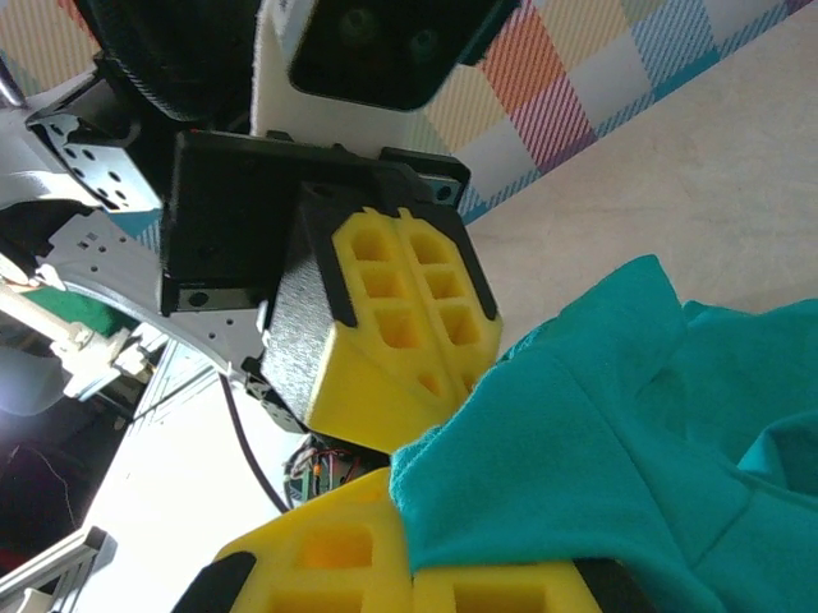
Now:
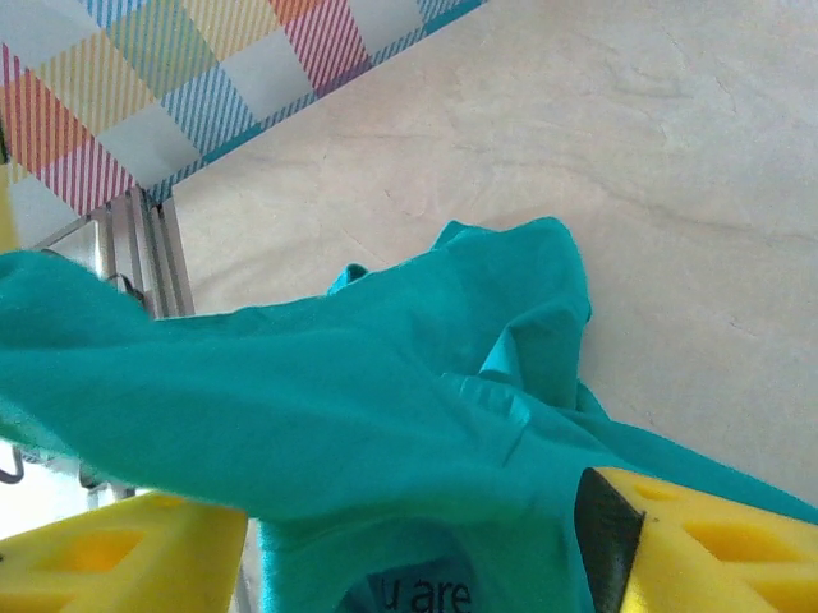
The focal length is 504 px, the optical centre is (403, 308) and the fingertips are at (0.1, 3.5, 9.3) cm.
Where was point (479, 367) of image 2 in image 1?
[735, 466]
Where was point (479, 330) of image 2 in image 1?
[729, 427]
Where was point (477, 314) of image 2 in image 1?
[726, 409]
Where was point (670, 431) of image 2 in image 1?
out of view
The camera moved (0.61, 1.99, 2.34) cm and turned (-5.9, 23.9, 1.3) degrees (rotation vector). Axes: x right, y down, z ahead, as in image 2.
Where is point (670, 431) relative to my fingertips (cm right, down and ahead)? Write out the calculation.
Same point in image 1: out of view, so can't triangulate
Depth by eye ~ 27.4 cm
Right of the camera ~ 14.7 cm
Down from the camera ~ 6.8 cm
Offset = (right, down, depth) - fingertips = (14.7, 6.8, 27.4) - (0.1, 3.5, 9.3) = (14.6, 3.3, 18.1) cm
Between the fingers? no
